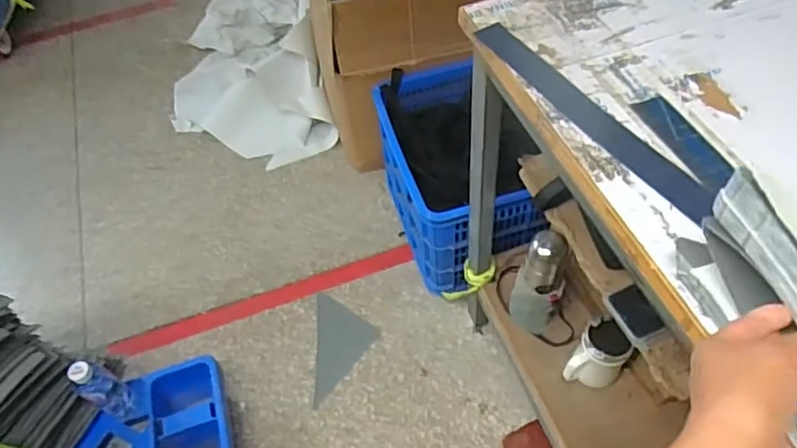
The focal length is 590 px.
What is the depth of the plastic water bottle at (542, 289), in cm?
98.6
